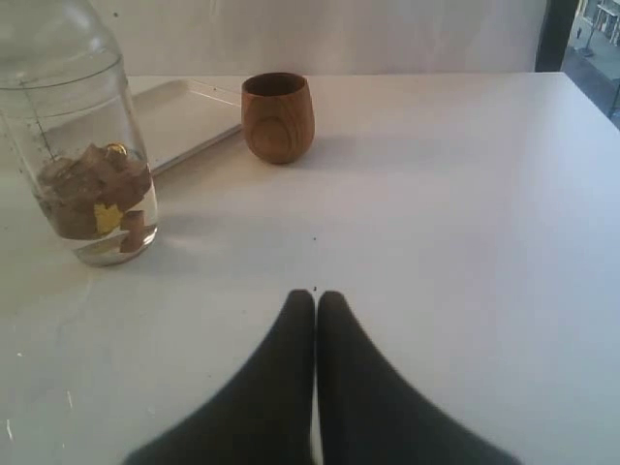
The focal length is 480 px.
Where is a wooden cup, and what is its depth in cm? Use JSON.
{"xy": [276, 107], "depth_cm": 47.5}
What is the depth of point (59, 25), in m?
0.288
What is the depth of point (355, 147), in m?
0.549
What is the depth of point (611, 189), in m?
0.453
